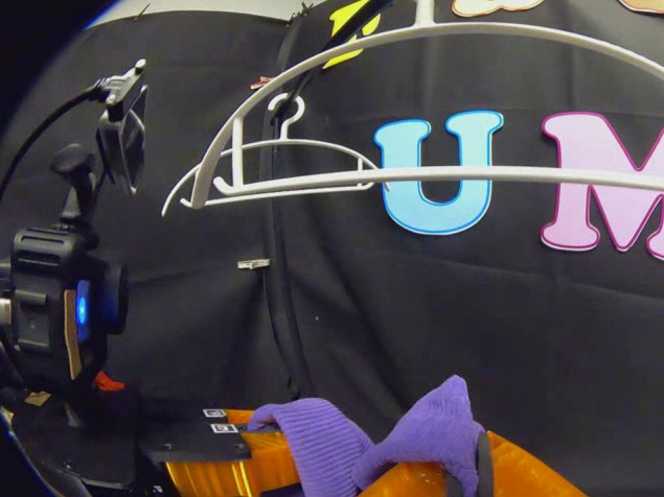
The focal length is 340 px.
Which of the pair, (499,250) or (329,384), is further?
(329,384)

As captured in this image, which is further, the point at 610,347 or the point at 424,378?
the point at 424,378

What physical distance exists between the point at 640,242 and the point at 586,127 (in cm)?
25.0

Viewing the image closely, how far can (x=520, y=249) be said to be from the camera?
0.48 meters

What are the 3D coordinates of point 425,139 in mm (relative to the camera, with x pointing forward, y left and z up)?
(662, -180, 269)

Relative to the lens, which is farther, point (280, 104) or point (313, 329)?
point (313, 329)

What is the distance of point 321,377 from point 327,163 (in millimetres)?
708

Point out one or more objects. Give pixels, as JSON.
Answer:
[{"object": "bare white hanger", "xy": [474, 108]}, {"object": "purple garment", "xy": [421, 432]}]

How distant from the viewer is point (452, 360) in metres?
0.61

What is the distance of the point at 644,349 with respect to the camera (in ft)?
1.02

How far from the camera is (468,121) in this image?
581 mm

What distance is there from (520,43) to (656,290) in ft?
1.97

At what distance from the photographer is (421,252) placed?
636 millimetres

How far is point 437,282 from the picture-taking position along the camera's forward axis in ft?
2.01

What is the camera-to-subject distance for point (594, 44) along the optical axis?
93 millimetres

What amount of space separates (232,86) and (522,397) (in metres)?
1.29

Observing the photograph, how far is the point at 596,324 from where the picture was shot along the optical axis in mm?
381

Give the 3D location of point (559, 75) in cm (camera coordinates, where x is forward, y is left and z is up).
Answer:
(43.4, -36.8, 39.0)
